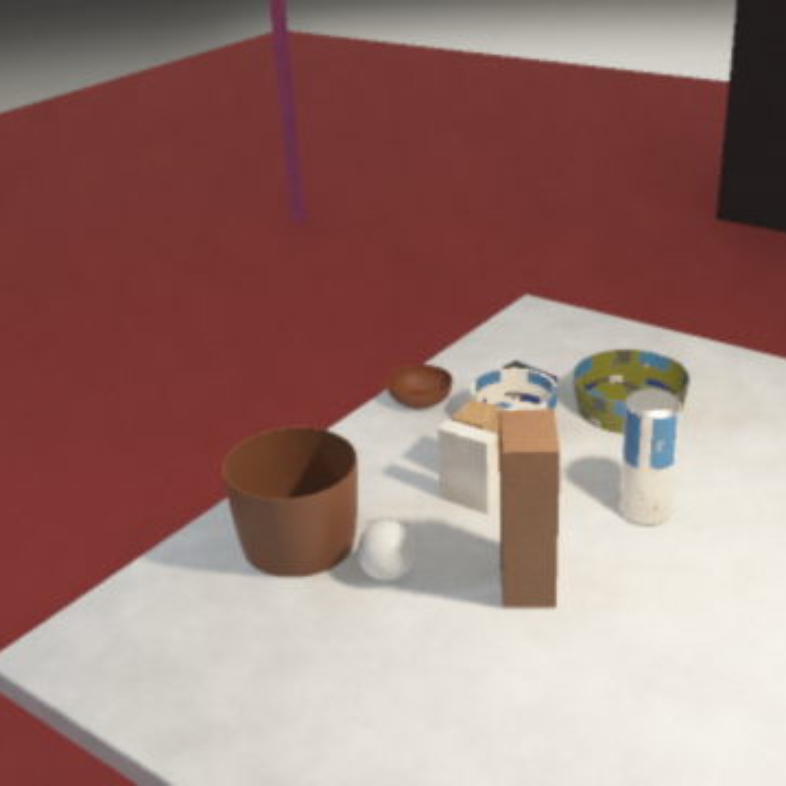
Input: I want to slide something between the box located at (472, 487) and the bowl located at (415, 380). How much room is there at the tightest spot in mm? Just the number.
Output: 158
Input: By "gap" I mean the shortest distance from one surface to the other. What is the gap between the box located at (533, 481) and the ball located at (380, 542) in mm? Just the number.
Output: 82
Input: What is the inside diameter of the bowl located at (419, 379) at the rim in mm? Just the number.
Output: 79
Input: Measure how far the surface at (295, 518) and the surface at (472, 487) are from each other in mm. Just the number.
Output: 210
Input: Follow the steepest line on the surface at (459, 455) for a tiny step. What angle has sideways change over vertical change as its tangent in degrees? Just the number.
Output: 0
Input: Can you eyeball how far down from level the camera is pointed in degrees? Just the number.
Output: 29
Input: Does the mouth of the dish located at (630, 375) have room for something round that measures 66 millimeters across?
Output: yes
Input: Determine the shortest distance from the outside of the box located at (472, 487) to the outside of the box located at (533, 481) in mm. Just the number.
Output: 79
